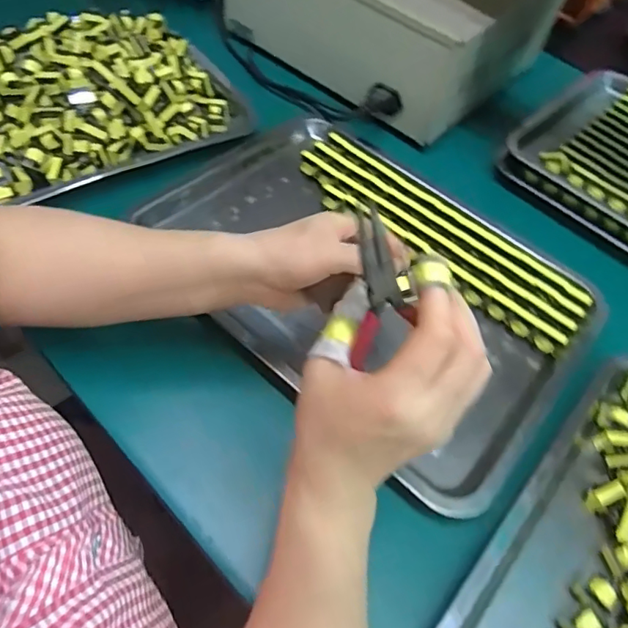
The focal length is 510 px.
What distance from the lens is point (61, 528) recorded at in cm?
25.2

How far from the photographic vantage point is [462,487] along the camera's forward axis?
0.376 metres

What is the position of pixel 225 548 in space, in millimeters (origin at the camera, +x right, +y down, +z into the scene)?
(-59, 157, 341)

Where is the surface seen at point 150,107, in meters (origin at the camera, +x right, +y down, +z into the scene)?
(-0.171, -0.216, 0.527)

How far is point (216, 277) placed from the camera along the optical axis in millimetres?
344

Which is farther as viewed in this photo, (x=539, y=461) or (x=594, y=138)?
(x=594, y=138)

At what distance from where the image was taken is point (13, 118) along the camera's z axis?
492 millimetres

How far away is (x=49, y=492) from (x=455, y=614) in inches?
9.77

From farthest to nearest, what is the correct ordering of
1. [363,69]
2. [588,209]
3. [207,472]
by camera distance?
[363,69], [588,209], [207,472]

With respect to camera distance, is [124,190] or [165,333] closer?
[165,333]

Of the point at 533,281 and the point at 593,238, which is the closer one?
the point at 533,281

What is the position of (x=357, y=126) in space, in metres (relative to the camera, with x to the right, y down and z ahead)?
(0.052, -0.226, 0.611)

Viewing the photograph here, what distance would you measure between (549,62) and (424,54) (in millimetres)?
413

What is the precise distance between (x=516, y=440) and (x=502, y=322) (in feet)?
0.393

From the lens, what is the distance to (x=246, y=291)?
1.144 ft

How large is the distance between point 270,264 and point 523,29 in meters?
0.495

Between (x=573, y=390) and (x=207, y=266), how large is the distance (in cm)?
31.8

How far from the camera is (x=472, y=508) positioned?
0.357 meters

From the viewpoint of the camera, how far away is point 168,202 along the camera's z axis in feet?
1.642

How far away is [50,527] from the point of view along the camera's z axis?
0.245 m

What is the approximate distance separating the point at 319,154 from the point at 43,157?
0.272 meters

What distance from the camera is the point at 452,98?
0.578 meters

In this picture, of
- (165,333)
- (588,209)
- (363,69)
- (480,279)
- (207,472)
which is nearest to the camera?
(207,472)
